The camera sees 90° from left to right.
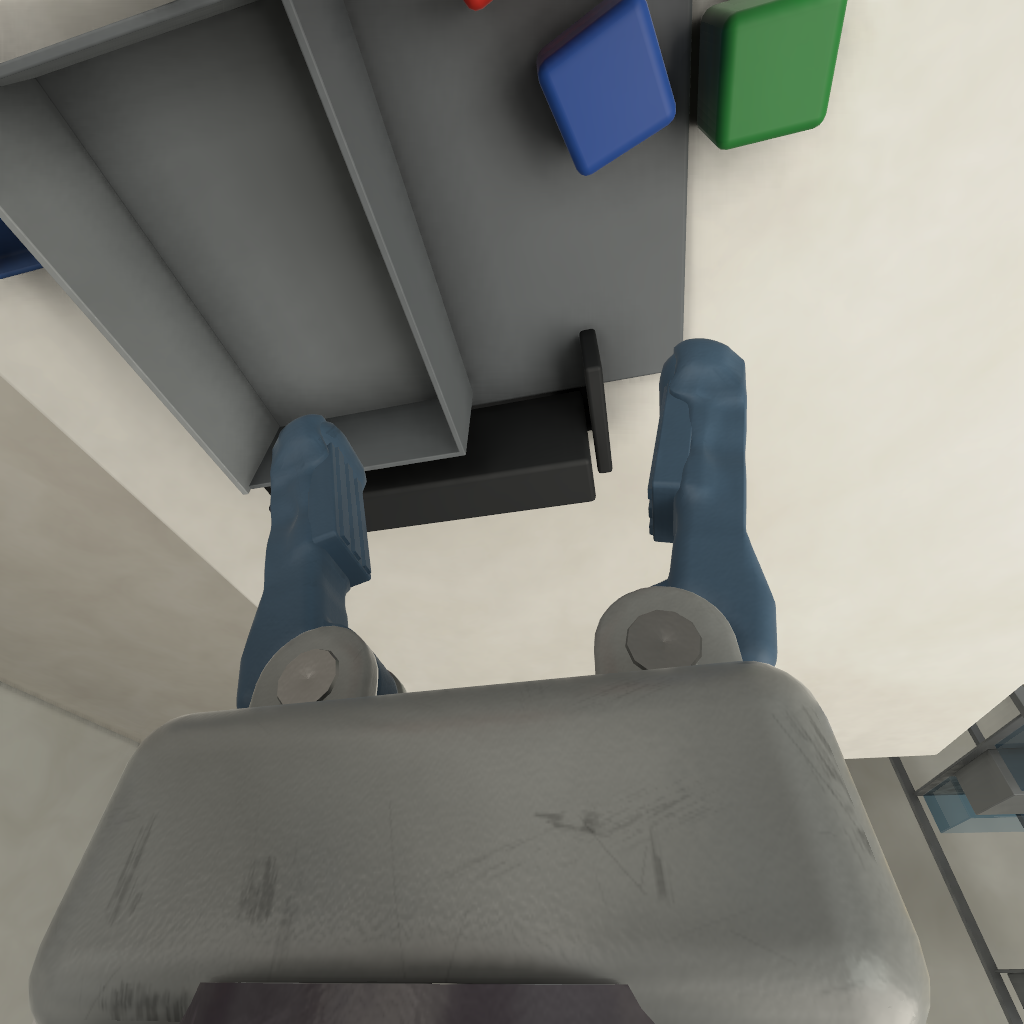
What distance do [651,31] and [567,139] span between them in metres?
0.051

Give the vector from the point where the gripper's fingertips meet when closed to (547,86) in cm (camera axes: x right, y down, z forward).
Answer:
(1.9, -17.3, 11.2)

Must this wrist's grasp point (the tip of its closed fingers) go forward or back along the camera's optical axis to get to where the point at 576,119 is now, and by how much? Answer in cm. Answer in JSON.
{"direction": "forward", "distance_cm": 12.0}

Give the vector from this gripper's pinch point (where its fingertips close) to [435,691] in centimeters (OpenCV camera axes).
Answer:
(-0.5, 4.2, -6.7)

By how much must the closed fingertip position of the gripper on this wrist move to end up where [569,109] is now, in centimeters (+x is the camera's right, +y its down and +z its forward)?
(3.0, -16.6, 11.7)

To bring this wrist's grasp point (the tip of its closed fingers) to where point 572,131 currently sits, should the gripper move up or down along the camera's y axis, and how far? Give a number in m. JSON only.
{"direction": "up", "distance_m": 0.161}

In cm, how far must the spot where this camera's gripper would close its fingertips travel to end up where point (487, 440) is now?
28.4

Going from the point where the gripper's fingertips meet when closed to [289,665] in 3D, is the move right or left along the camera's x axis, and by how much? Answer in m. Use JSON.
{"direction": "left", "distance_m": 0.030}

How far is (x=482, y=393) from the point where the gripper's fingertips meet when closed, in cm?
30.7

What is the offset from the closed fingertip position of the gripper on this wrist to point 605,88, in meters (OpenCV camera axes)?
(0.046, -0.171, 0.111)

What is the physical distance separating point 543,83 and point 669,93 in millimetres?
59

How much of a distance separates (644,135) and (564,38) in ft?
0.182

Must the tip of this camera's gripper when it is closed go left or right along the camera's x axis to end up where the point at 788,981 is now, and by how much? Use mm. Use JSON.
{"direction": "right", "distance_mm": 21}

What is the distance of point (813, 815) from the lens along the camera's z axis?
0.124 feet

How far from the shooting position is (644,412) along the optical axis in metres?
0.439

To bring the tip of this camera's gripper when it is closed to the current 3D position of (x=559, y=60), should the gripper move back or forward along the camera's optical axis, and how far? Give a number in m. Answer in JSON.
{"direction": "forward", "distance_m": 0.105}

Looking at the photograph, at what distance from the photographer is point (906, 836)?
235.0cm

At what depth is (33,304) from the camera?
37.6 cm

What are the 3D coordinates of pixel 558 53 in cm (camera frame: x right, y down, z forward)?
(2.1, -20.4, 22.6)

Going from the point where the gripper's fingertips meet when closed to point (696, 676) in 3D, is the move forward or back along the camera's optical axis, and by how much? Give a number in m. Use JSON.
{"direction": "back", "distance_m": 0.074}
